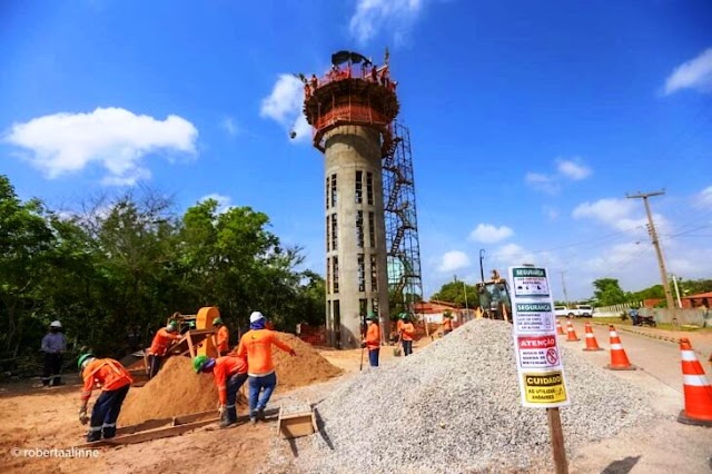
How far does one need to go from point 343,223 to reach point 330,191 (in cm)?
266

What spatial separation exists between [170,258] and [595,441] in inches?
825

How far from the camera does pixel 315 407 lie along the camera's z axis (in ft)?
22.5

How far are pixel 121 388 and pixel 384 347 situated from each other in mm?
17568

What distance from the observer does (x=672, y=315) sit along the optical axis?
2692 cm

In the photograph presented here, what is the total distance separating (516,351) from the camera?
371 cm

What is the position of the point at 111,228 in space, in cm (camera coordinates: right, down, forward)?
(-1228, -42, 1958)

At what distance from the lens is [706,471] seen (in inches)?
151

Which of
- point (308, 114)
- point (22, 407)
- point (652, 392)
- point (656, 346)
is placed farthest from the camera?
point (308, 114)

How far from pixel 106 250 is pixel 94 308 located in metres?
2.94

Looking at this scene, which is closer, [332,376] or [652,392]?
[652,392]

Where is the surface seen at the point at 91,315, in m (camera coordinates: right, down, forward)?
(-13.09, 3.89, 19.30)

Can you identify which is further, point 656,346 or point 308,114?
point 308,114

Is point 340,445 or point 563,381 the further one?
point 340,445

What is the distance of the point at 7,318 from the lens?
53.8 feet

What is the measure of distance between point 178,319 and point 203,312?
411 cm

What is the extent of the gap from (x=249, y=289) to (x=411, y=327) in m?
18.3

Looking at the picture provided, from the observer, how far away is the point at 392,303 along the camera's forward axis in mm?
29531

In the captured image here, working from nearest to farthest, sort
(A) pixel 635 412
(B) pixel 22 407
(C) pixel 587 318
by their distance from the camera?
(A) pixel 635 412 < (B) pixel 22 407 < (C) pixel 587 318

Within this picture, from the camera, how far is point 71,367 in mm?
17969

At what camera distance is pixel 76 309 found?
18906 mm

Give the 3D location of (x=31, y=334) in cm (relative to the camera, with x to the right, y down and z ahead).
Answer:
(-1408, 423, 1691)

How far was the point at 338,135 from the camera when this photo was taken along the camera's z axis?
27156mm
